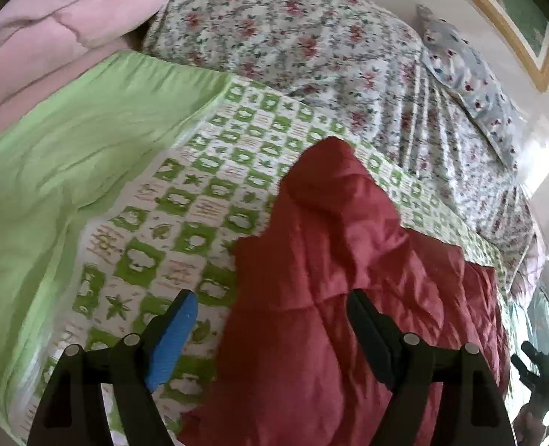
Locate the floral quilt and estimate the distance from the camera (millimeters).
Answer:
(302, 47), 389 millimeters

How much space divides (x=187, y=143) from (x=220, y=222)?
165mm

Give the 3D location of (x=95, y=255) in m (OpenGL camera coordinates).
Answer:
(-0.164, -0.028, -0.165)

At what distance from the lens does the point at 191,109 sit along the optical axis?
40.6cm

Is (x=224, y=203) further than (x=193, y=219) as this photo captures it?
Yes

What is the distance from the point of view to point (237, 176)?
0.339m

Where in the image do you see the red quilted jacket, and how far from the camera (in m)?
(320, 304), 0.158 m

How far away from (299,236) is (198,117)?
0.340 m

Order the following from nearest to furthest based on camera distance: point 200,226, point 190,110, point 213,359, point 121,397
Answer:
point 121,397 < point 213,359 < point 200,226 < point 190,110

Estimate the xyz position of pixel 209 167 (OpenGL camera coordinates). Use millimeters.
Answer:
(-95, 81, -325)

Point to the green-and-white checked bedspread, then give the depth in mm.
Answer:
(177, 209), 252 mm

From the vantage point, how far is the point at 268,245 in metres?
0.183

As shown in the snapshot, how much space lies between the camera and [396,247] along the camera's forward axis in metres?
0.228

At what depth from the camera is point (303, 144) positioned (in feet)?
1.550

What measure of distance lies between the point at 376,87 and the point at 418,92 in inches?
4.51

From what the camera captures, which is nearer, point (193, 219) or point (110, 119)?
point (193, 219)

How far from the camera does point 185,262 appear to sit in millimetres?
217

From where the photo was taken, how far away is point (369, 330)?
0.080 metres

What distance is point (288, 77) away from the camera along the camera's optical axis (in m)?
0.443

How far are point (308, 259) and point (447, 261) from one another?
0.751 feet
